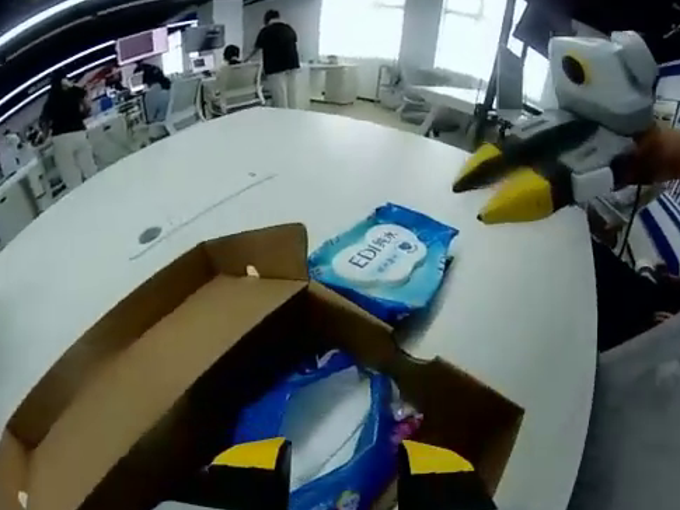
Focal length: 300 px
Question: Please tell me the depth of the point at column 340, row 95 as seen from the camera. I need it in centimeters.
Answer: Looking through the camera, the point at column 340, row 95 is about 403.2 cm away.

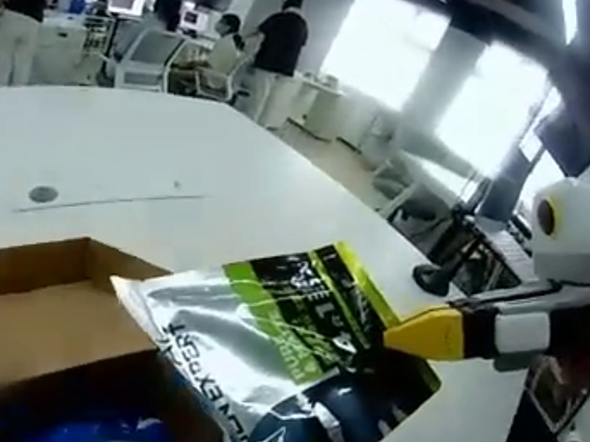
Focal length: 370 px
Question: Please tell me the depth of the point at column 497, row 308 as seen from the camera. I need it in centimeters.
Answer: Looking through the camera, the point at column 497, row 308 is about 17.0 cm away.

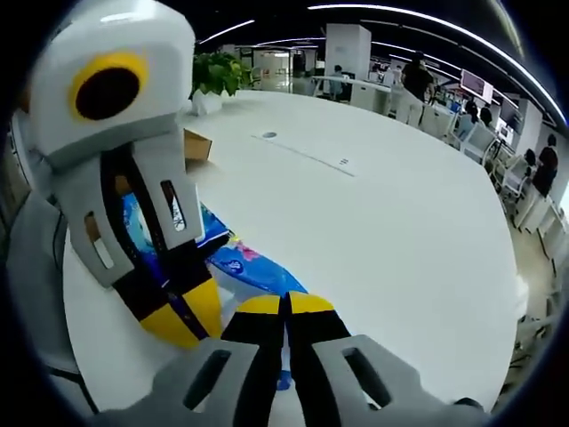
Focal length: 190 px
Question: Please tell me the depth of the point at column 365, row 256 as seen from the camera. I need it in centimeters.
Answer: Looking through the camera, the point at column 365, row 256 is about 20.5 cm away.

